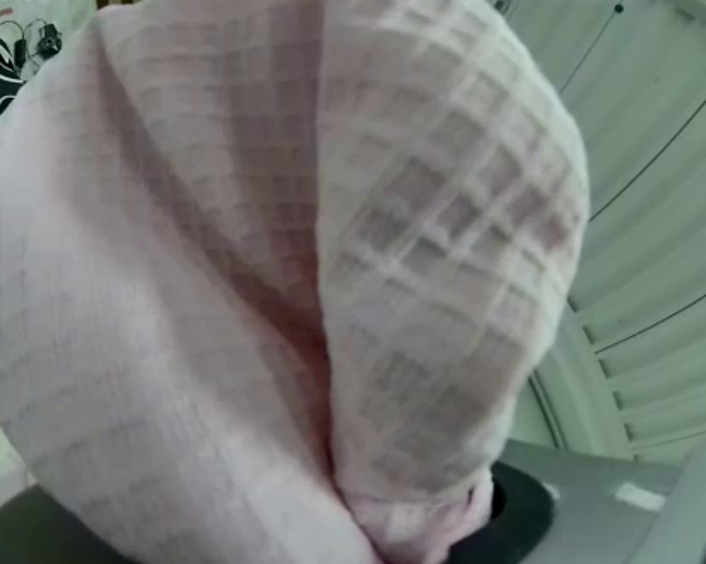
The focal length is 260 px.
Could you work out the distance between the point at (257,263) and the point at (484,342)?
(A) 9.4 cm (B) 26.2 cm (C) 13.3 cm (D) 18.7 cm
(A) 9.4 cm
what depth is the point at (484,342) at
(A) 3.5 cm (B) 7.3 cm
(B) 7.3 cm
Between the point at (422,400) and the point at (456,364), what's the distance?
1.8 cm
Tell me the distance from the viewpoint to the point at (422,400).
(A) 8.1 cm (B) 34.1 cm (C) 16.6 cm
(A) 8.1 cm
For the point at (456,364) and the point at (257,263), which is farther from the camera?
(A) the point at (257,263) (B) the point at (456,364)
(A) the point at (257,263)
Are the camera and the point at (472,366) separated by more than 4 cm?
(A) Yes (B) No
(A) Yes
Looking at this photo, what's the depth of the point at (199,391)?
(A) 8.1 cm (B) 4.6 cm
(A) 8.1 cm
